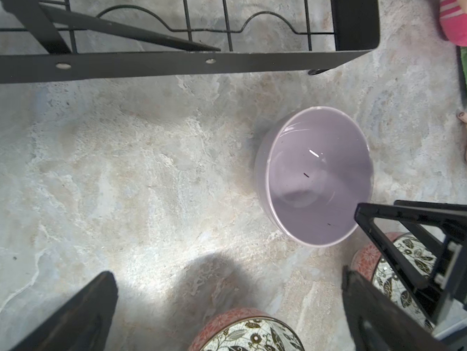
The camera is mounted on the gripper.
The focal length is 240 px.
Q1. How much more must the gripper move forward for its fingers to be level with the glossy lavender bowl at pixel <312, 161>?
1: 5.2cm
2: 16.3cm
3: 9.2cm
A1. 2

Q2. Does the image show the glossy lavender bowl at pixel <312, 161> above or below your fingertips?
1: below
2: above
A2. 2

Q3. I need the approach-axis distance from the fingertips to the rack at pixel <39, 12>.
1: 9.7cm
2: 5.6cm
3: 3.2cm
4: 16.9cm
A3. 2

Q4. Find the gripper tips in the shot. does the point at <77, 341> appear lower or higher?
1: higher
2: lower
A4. 2

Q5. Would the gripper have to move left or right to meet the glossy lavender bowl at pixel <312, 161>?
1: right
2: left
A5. 1

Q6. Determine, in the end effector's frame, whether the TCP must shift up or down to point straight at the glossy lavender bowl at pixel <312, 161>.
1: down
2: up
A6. 1

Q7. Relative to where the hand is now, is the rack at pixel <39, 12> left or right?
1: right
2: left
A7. 2

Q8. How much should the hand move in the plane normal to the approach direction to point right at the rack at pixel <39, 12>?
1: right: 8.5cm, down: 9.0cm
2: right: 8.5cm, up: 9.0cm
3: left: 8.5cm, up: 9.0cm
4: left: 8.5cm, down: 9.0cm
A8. 3

